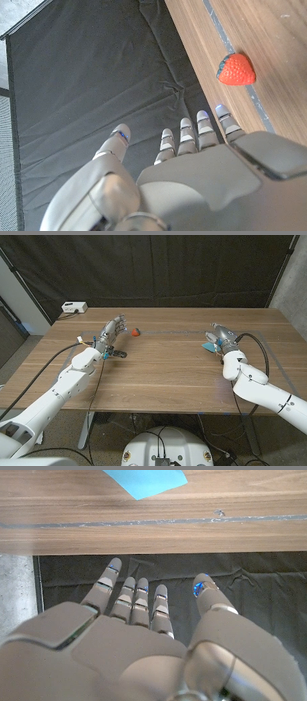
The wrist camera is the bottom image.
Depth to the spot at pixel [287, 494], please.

0.273 metres, roughly.

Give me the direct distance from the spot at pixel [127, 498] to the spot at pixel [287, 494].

About 0.275 metres, straight-line.

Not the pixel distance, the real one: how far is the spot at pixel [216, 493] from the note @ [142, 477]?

It's about 0.132 metres.

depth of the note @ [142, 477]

Estimated at 0.215 metres.

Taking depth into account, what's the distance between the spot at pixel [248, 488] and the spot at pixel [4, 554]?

It's about 0.954 metres.

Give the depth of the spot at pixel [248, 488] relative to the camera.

About 0.252 metres.

